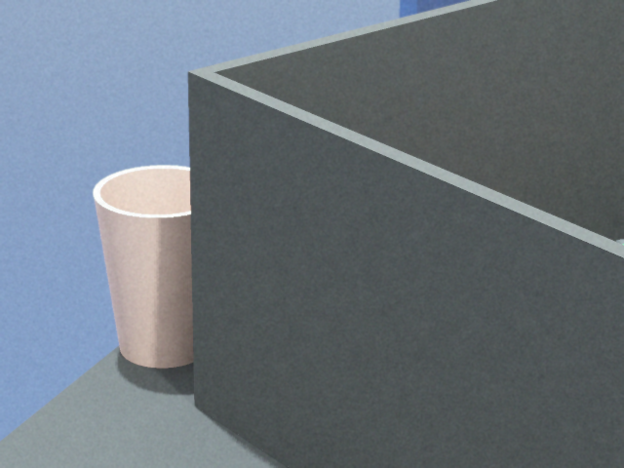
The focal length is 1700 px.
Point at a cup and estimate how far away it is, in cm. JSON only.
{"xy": [149, 262], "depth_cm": 82.3}
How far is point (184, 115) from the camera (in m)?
3.719
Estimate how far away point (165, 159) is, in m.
3.483
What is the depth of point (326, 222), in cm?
70.1
